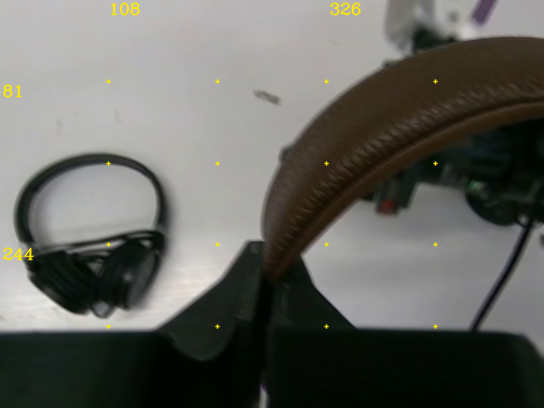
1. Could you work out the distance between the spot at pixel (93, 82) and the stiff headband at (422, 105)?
Estimated: 52.1cm.
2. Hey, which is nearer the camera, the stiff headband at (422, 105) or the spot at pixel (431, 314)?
Looks like the stiff headband at (422, 105).
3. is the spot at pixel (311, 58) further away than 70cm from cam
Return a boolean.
false
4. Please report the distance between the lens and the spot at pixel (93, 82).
The spot at pixel (93, 82) sits about 54.1cm away.
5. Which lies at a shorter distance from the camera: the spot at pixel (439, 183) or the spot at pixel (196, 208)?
The spot at pixel (439, 183) sits closer.
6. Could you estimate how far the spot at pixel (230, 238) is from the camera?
Estimated at 51.5cm.
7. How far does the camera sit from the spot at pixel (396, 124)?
The spot at pixel (396, 124) sits about 9.3cm away.
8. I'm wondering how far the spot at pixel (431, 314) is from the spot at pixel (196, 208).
Best guess: 28.8cm.
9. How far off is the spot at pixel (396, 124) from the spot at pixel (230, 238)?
roughly 43.0cm
